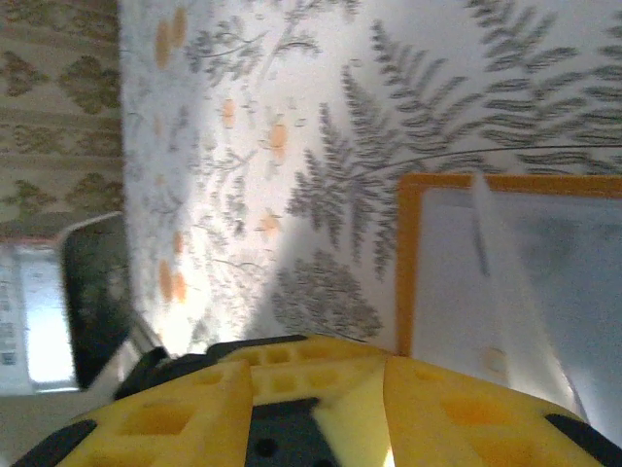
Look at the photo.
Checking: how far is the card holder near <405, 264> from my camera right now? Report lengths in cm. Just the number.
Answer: 13.2
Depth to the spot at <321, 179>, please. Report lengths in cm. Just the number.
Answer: 16.4
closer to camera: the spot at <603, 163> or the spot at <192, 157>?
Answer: spot at <603, 163>
